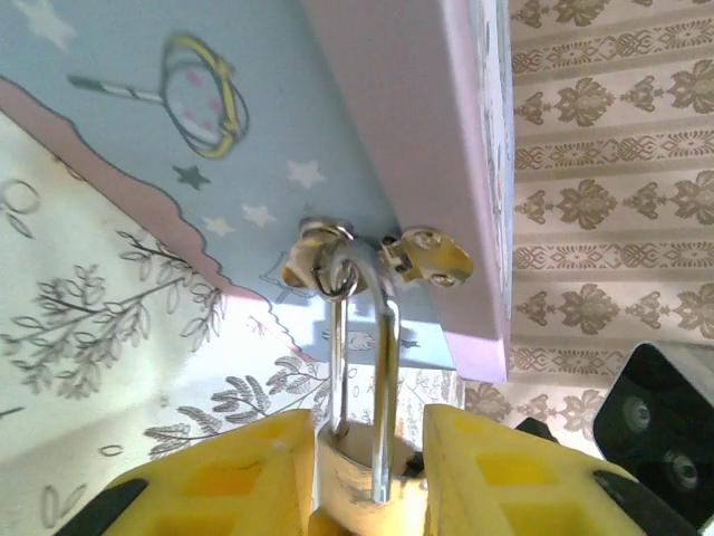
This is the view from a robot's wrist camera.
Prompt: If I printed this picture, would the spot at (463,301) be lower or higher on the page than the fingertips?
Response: higher

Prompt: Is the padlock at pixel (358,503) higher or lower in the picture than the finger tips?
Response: lower

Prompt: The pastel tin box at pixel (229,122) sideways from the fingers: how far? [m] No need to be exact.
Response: 0.02 meters left

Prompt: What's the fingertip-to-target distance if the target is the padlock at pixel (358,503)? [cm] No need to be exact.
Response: 2 centimeters

